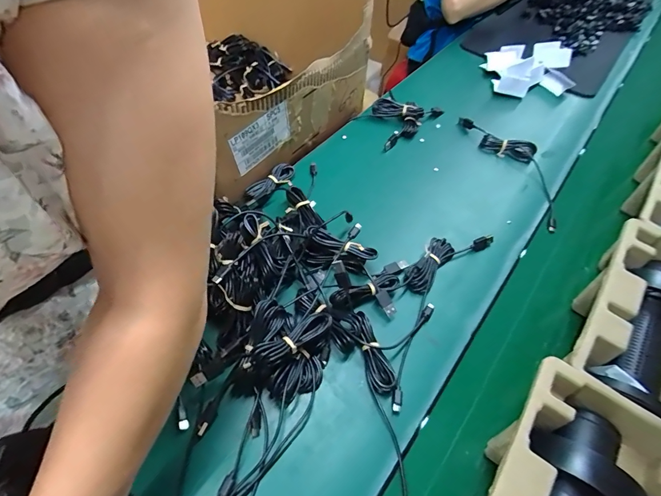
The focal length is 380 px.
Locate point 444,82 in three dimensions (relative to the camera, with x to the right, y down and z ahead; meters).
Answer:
(0.279, -0.405, 0.932)

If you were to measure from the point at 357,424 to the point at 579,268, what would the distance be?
15.19 inches

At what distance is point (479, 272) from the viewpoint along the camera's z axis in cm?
50.3

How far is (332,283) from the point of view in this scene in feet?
1.462

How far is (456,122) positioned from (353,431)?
0.560 m

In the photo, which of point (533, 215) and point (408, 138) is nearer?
point (533, 215)

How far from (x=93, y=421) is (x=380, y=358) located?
10.61 inches

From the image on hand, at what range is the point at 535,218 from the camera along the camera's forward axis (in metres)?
0.572

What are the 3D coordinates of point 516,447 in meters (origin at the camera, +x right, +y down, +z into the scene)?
(0.141, 0.152, 0.289)

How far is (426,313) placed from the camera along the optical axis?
45.7 centimetres

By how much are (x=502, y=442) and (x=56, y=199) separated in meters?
0.380

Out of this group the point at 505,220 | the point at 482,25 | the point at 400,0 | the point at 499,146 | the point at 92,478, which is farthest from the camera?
the point at 400,0

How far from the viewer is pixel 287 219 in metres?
0.516

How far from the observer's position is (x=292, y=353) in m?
0.387

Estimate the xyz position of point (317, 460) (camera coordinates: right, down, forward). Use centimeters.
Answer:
(-1.2, 20.4, 36.6)

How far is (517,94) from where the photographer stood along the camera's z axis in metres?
0.743

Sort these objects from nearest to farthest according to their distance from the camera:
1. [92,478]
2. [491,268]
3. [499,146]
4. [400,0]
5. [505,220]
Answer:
[92,478], [491,268], [505,220], [499,146], [400,0]

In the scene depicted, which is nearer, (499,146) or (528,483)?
(528,483)

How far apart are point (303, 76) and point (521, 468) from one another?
48.4 cm

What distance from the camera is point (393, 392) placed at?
39.7 centimetres

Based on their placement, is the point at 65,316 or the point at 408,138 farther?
the point at 408,138

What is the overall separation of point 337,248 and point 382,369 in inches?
6.03

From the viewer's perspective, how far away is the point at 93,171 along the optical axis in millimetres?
164
